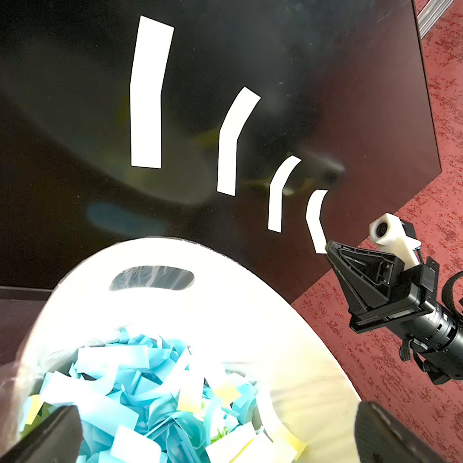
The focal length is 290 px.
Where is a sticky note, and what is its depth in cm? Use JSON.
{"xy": [134, 449], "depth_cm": 18.6}
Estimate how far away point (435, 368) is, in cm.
32.7
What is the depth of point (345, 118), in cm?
27.6
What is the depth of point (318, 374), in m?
0.278
